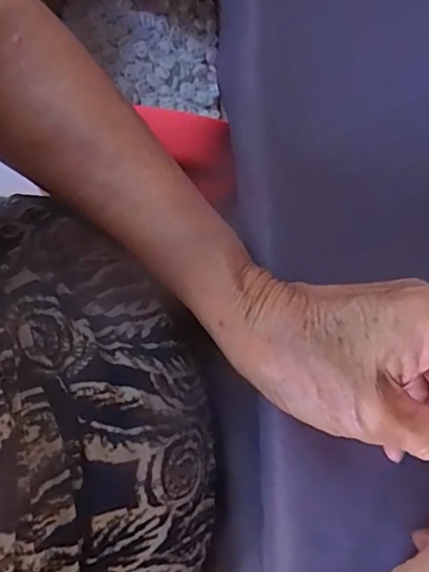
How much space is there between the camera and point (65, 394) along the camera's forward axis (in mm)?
247

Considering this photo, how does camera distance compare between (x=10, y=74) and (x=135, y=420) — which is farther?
(x=135, y=420)

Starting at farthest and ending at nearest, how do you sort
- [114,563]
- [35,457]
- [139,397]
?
[139,397]
[114,563]
[35,457]

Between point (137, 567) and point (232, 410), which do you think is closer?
point (137, 567)

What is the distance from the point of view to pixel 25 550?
203 millimetres

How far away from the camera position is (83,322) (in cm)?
26.8

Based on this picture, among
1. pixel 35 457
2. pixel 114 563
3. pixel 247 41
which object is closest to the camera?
pixel 35 457

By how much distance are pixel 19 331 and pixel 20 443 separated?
0.167 feet

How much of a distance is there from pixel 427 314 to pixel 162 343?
0.15m

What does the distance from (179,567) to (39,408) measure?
0.382 ft

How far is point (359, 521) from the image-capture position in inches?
10.45

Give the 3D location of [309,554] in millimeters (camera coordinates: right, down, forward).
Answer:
(44, 126, 270)

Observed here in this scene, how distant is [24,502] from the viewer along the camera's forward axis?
20.7 centimetres

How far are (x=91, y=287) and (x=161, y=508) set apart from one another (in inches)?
4.64

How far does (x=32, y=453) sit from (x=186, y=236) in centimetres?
10.8

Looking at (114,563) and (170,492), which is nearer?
(114,563)

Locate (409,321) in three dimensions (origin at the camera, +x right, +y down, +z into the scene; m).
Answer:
(0.073, 0.013, 0.213)

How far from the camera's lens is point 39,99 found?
24.1cm

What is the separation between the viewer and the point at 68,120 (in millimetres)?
239

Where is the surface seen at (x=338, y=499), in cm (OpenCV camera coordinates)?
(5.8, 10.1, 27.0)

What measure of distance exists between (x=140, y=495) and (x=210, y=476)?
65 millimetres

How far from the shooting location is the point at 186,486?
11.26 inches

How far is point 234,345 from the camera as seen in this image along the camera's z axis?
0.23 meters
